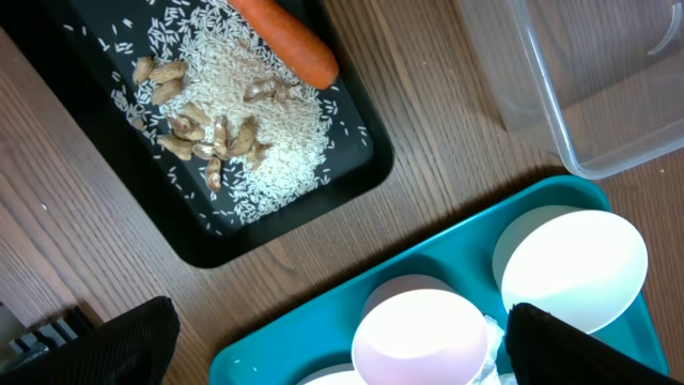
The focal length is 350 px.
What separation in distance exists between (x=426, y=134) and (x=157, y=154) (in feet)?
0.734

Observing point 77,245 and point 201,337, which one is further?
point 201,337

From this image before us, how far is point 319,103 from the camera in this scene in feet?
0.906

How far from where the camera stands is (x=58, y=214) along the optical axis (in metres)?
0.300

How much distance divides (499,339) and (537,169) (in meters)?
0.170

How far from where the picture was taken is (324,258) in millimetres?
323

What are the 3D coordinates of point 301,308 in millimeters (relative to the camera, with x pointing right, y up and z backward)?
(-38, -107, -324)

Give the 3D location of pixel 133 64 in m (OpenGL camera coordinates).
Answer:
(-0.160, 0.098, -0.262)

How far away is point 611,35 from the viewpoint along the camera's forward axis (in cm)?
27.2

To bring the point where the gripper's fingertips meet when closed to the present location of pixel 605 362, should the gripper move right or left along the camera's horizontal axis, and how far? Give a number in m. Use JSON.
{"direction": "right", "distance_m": 0.049}

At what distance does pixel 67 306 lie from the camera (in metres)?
0.329

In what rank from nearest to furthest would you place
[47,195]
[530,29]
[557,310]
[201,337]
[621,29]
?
[530,29] < [621,29] < [47,195] < [557,310] < [201,337]

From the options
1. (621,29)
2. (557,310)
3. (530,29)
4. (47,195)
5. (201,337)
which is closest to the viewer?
(530,29)

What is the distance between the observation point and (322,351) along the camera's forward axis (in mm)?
352

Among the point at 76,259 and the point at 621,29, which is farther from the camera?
the point at 76,259

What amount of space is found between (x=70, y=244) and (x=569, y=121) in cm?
45.1

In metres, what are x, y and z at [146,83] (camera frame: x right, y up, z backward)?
(-0.151, 0.085, -0.266)

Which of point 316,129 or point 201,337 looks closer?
point 316,129

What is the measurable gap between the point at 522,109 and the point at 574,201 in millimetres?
123

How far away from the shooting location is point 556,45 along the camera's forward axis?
0.896 feet

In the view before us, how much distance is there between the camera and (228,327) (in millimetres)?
343

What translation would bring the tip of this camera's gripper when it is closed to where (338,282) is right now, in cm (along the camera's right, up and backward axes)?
(-0.4, -5.1, -23.7)

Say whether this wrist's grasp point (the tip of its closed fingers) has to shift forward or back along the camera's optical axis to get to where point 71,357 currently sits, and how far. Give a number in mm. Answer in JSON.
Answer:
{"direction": "back", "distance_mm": 34}

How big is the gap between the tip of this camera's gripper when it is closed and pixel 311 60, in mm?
197

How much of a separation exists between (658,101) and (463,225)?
0.192m

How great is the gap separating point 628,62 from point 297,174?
0.937ft

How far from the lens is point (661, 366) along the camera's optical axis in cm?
35.9
